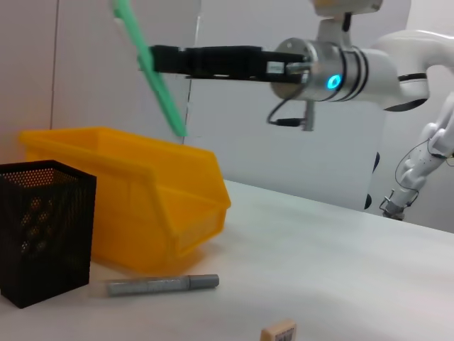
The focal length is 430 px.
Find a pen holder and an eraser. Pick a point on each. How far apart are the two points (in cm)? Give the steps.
Pen holder: at (46, 195), depth ≈ 36.6 cm
Eraser: at (284, 330), depth ≈ 35.6 cm
Gap across the image ≈ 22.7 cm
Depth gap = 36.6 − 35.6 = 1.0 cm
Straight-line distance = √(gap across the image² + depth gap²) = √(22.7² + 1.0²) = 22.7 cm
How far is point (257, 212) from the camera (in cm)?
72.9
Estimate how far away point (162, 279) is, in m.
0.432
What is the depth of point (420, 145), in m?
1.942
